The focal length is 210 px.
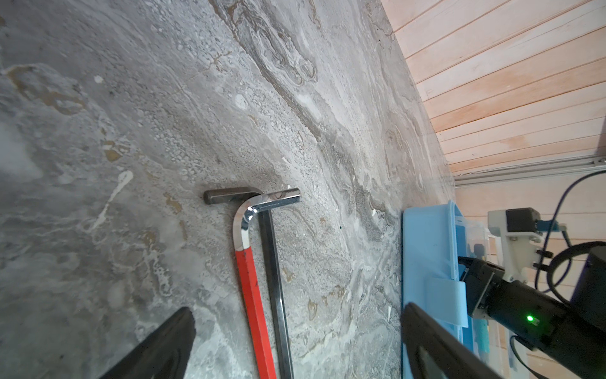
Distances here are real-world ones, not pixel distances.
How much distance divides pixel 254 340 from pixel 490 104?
2.476ft

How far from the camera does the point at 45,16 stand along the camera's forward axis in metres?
0.090

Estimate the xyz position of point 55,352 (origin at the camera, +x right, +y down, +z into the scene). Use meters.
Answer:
(-0.095, 0.058, 0.083)

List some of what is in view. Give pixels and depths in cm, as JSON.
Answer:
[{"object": "black hex key", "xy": [275, 262], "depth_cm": 15.5}, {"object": "red hex key", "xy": [251, 288], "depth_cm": 13.6}]

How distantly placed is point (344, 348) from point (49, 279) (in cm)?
22.8

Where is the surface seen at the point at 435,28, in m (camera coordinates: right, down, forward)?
(0.290, -0.327, 0.447)

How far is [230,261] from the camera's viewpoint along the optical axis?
0.138 metres

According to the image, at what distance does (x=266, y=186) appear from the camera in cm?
16.4

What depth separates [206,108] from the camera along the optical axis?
0.446 feet

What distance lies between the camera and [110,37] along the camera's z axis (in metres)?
0.105

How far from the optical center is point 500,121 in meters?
0.599

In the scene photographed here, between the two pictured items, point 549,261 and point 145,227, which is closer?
point 145,227

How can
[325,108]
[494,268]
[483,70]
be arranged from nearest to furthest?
[325,108] < [494,268] < [483,70]

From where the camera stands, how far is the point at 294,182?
187 mm

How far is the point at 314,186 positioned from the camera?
0.676 feet

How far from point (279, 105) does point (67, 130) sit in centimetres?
13.2

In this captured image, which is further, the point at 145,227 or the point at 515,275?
the point at 515,275

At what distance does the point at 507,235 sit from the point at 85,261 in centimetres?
41.9
